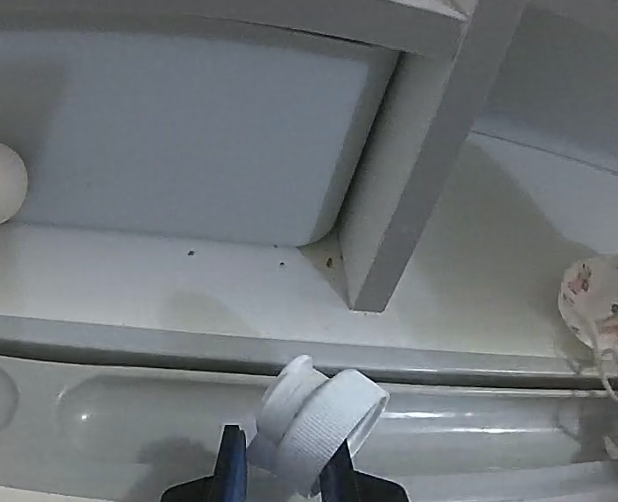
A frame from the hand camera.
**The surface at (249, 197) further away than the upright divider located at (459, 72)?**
Yep

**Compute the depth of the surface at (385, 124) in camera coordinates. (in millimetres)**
About 144mm from the camera.

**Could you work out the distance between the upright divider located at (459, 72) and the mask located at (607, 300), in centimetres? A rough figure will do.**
I'd say 12cm.

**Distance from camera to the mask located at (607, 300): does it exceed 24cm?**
Nope

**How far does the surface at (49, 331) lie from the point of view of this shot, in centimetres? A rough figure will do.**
Somewhere near 13cm.

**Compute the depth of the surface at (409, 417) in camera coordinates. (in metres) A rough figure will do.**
Maybe 0.15m.

